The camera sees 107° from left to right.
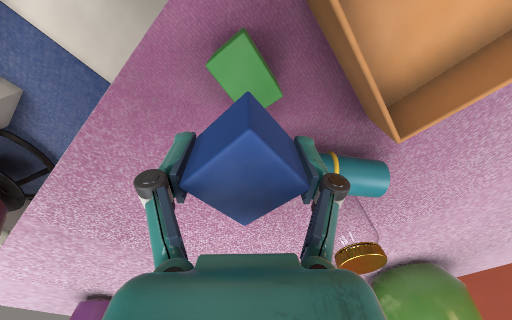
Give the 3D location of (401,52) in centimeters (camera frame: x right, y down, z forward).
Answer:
(14.8, -11.0, 19.5)

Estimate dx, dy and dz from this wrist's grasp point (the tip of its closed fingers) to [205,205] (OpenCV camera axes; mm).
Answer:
(-82, 84, 203)

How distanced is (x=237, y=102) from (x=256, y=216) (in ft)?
0.23

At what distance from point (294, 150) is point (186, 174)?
6.7cm

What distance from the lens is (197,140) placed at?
0.416 feet

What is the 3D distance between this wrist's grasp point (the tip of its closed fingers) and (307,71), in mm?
132

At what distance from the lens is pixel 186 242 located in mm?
413

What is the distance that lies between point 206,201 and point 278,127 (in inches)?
2.50

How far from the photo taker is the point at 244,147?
0.273 ft

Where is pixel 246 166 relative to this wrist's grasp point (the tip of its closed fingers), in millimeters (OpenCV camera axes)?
(3, 7, -46)

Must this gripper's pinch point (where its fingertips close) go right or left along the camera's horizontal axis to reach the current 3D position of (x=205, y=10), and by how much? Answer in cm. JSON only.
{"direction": "left", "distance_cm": 3.8}

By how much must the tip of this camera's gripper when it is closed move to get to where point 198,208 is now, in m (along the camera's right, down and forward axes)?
(-0.096, 0.091, 0.207)

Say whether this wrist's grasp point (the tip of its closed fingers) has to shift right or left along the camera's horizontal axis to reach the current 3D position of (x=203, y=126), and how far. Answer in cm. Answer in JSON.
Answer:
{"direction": "left", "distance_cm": 5.9}

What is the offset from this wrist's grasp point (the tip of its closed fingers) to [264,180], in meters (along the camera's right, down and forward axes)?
(0.012, 0.014, -0.040)

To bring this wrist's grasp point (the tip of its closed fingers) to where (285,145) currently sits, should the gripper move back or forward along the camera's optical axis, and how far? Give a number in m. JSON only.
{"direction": "back", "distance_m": 0.026}

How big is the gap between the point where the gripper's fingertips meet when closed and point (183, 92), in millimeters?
130

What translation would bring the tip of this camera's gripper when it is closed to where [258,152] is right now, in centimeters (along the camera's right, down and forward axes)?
(0.8, 0.0, -5.1)

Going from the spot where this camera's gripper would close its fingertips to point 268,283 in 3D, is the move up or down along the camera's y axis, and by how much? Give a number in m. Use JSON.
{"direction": "down", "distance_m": 0.036}

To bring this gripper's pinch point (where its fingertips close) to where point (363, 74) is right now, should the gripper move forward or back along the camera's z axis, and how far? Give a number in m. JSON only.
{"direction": "forward", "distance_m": 0.020}

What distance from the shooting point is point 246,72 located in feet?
0.52
